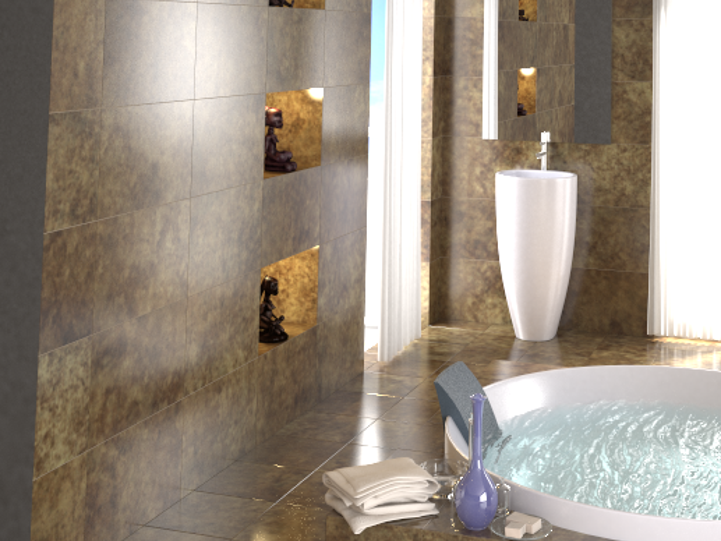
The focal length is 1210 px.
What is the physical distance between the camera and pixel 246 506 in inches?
185

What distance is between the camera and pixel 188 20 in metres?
4.40

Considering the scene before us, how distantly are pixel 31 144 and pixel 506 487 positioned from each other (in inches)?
74.3

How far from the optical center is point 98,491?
4.26m

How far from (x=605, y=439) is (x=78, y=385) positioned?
2139mm

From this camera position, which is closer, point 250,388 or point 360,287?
point 250,388

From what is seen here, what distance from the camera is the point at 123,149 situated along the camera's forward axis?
412cm

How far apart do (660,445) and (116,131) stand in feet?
8.16

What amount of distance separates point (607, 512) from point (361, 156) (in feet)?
8.28

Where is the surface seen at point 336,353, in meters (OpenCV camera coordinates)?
(-0.11, 0.37, 6.03)

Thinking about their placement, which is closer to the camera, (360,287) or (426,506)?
(426,506)

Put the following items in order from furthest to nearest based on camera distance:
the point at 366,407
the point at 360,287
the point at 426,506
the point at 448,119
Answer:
the point at 448,119 > the point at 360,287 > the point at 366,407 > the point at 426,506

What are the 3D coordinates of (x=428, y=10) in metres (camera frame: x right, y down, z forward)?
(0.39, -1.48, 6.96)

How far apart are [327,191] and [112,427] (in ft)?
5.88

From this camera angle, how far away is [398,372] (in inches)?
250

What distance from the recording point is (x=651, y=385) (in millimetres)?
5623

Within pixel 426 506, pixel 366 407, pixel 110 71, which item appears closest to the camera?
pixel 110 71

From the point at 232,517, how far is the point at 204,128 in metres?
1.35

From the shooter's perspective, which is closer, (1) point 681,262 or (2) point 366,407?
(2) point 366,407

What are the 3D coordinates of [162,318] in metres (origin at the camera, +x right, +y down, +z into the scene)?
(-0.69, 0.15, 4.50)

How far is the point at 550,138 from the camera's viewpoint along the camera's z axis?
7022mm

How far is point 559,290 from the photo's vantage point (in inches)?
270

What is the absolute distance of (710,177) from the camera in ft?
22.0
